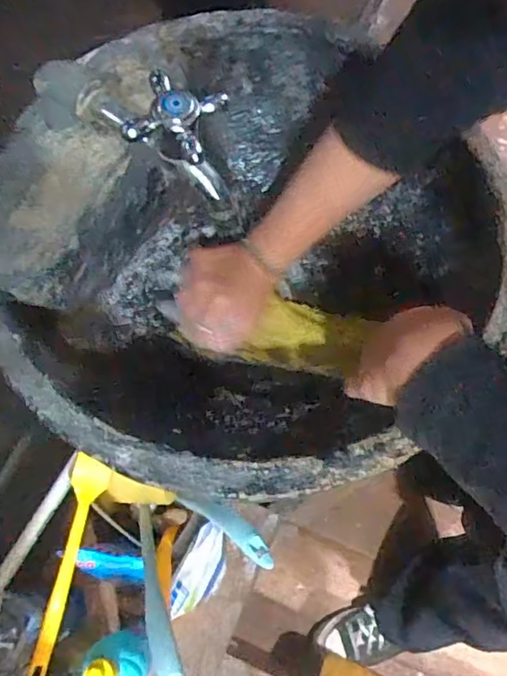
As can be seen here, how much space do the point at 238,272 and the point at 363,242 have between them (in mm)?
127

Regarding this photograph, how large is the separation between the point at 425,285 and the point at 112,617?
26.50 inches

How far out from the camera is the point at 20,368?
34.6 cm

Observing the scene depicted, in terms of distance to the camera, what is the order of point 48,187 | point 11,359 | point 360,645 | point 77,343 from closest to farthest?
point 11,359
point 48,187
point 77,343
point 360,645

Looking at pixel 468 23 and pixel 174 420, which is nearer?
pixel 468 23

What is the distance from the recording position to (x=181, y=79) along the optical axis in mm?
438

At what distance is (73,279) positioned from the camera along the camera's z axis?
16.18 inches

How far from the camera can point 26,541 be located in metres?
0.742

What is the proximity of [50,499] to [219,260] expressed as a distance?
1.574 feet

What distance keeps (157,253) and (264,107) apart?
170 millimetres

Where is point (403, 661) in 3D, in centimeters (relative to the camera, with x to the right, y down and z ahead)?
(27.7, 59.7, 101.6)

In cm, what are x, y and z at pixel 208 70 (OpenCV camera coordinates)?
(-3.9, -23.1, 47.4)

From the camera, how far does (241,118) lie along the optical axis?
0.522 m

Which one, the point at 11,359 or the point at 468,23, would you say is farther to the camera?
the point at 11,359

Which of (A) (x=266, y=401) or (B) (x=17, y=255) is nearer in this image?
(B) (x=17, y=255)

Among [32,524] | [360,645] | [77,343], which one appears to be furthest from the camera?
[360,645]

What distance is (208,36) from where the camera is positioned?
45.3cm

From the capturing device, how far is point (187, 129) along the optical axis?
314mm

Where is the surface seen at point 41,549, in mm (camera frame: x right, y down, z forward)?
(-318, 318, 824)

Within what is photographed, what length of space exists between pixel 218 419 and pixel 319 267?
0.613ft

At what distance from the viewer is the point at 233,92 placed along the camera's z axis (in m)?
0.503

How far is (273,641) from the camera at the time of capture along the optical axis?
40.34 inches

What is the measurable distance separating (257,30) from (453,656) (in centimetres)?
108.5
